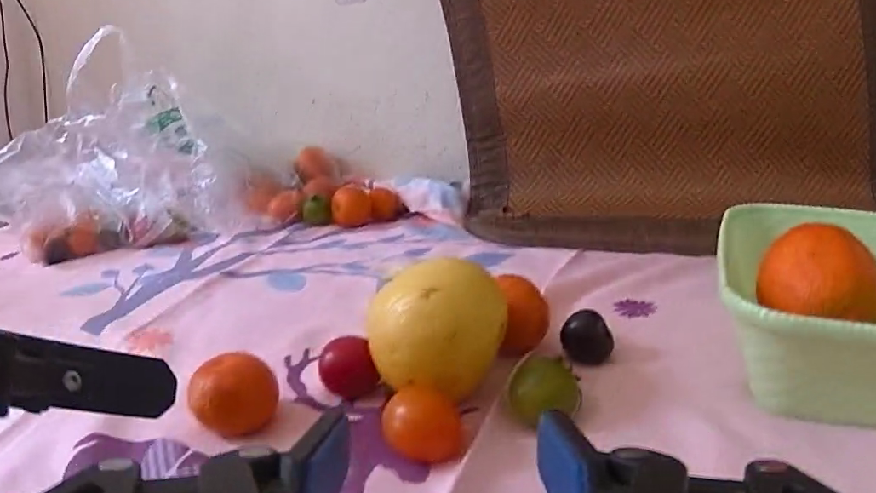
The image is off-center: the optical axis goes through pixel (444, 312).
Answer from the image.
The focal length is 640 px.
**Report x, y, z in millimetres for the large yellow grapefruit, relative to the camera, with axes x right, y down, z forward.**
(-1, 17, 248)

